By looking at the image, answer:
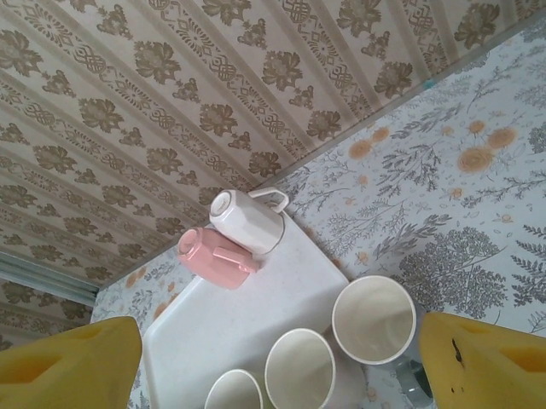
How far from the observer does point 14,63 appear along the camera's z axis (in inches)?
18.96

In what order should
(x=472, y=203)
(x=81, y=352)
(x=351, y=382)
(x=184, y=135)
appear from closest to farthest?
(x=81, y=352) < (x=351, y=382) < (x=472, y=203) < (x=184, y=135)

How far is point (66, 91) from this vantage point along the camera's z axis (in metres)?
0.521

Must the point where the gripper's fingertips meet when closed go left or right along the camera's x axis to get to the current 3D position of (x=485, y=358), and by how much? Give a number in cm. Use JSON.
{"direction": "right", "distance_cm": 4.1}

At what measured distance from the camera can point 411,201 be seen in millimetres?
457

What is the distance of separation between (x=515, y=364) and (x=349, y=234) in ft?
1.420

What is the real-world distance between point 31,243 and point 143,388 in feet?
1.468

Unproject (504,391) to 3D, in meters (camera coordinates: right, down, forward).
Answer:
(0.043, 0.035, 0.061)

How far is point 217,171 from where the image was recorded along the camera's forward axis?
26.66 inches

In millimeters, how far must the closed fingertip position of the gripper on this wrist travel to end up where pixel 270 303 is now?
433

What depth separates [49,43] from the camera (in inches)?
18.42

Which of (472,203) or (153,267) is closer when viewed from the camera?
(472,203)

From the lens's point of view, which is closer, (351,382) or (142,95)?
(351,382)

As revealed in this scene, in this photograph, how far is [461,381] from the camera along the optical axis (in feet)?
0.245

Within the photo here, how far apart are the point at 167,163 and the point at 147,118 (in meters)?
0.103

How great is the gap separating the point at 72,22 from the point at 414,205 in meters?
0.530

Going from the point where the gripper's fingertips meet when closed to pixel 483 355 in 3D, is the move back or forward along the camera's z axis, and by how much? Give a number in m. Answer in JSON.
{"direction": "back", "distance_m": 0.027}

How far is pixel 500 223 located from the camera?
0.375 meters

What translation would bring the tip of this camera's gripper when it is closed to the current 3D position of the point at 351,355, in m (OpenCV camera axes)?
(0.067, 0.101, 0.204)

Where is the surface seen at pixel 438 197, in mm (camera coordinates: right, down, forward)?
(214, -9, 437)

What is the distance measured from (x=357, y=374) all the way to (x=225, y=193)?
1.031 ft

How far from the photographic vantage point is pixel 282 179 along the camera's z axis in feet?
2.130

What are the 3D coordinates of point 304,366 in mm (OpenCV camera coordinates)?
(33, 182, 371)

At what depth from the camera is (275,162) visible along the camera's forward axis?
675mm

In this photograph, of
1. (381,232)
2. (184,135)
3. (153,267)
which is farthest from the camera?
(153,267)

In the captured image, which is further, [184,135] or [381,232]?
[184,135]

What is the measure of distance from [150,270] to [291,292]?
42.0cm
